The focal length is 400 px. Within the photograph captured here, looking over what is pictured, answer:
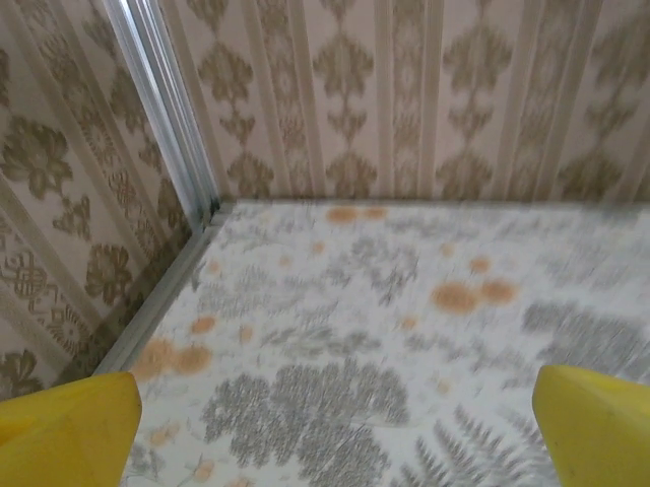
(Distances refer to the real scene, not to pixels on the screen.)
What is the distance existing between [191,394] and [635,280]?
40.5 centimetres

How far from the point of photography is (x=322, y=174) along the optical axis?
1.733 ft

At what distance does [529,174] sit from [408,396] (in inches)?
12.62

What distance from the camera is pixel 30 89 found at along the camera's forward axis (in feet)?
1.092

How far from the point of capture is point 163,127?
19.34 inches

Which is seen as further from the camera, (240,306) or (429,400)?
(240,306)

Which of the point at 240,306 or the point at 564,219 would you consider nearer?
the point at 240,306

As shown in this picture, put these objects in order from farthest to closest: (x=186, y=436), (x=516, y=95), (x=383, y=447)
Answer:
(x=516, y=95) > (x=186, y=436) > (x=383, y=447)

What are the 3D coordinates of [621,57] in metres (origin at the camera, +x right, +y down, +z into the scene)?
(0.286, -0.183, 0.383)

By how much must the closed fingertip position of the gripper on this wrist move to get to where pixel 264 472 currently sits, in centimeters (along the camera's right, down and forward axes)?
(-4.5, 12.0, 17.1)

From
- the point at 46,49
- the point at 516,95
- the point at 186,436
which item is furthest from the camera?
the point at 516,95

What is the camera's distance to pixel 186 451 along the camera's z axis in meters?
0.281

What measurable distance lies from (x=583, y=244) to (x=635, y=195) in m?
0.126

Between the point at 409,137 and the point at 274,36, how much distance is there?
0.191 meters

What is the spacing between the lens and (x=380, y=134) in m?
0.479

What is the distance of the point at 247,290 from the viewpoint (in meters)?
0.405

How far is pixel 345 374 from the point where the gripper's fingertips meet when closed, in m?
0.235

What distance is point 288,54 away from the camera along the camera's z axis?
44.3 cm

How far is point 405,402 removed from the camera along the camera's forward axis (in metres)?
0.293

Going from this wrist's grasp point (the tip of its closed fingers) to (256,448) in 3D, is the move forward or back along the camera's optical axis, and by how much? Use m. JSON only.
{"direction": "forward", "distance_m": 0.184}

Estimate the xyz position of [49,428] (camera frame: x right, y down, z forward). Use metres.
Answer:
(-0.048, 0.032, 0.067)

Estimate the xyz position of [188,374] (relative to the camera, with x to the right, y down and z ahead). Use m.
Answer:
(-0.118, 0.111, 0.333)

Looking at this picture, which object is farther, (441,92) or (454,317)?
(441,92)

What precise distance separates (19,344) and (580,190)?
0.599 metres

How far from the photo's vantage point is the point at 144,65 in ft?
1.468

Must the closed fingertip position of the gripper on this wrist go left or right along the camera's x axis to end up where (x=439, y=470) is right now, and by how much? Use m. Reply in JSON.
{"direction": "right", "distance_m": 0.070}

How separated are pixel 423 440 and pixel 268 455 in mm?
107
